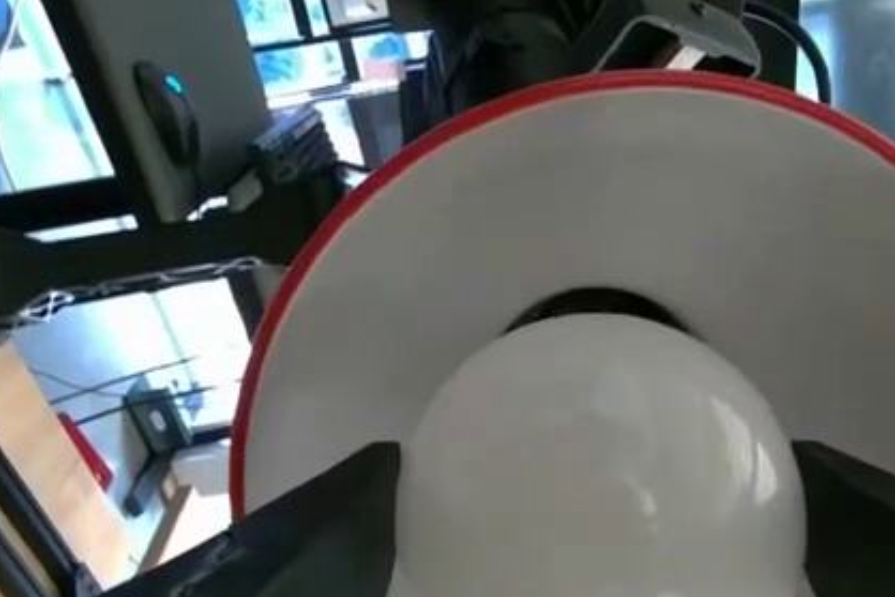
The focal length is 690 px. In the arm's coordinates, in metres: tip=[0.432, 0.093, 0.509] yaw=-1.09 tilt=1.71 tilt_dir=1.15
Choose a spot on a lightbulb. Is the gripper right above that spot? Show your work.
Lightbulb: at (596, 514)
Spot straight below the gripper: (600, 467)
Offset right in the picture ≈ 0.009 m
Offset up in the picture ≈ -0.019 m
Picture right, in the arm's axes = (cos(yaw), sin(yaw)) = (cos(-1.09), sin(-1.09)) = (0.462, -0.887)
Picture up, in the arm's axes = (-sin(yaw), cos(yaw)) = (0.887, 0.462)
Move = offset right * picture right + offset up * picture up = 0.009 * (0.462, -0.887) + (-0.019) * (0.887, 0.462) = (-0.013, -0.017) m
Goal = tip + move = (0.432, 0.093) + (-0.013, -0.017) = (0.419, 0.076) m
Distance to move = sqrt((-0.013)^2 + (-0.017)^2) = 0.021 m
Lined up (within 0.02 m)? 0.021 >= 0.02, so no
